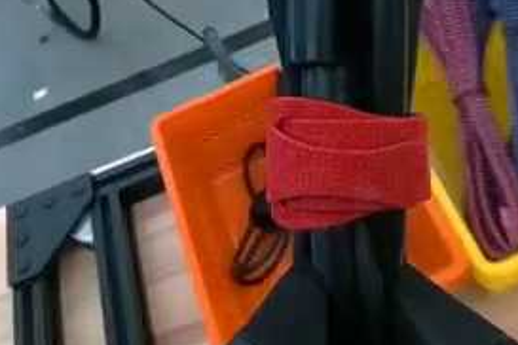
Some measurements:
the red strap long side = 24 millimetres
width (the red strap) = 17 millimetres
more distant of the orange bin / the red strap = The orange bin
